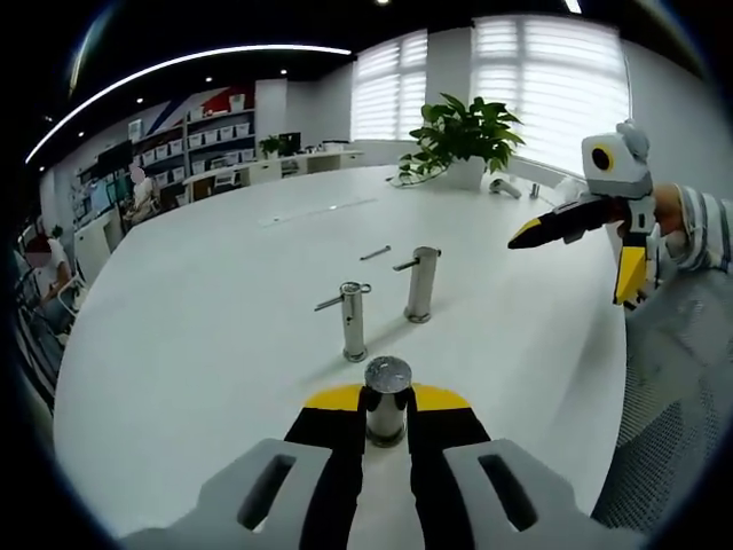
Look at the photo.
**Question:** Distance from camera: which is greater, the spot at pixel (326, 93) or the stubby silver metal pin at (388, 391)? Tell me briefly.
**Answer:** I'd go with the spot at pixel (326, 93).

**Question:** Estimate the distance from the camera to the spot at pixel (523, 325). Tell me briefly.
**Answer:** Estimated at 20.9 cm.

**Question:** I want to know how far the spot at pixel (557, 140) is from the camera. Tell me briefly.
**Answer:** About 152.8 cm.

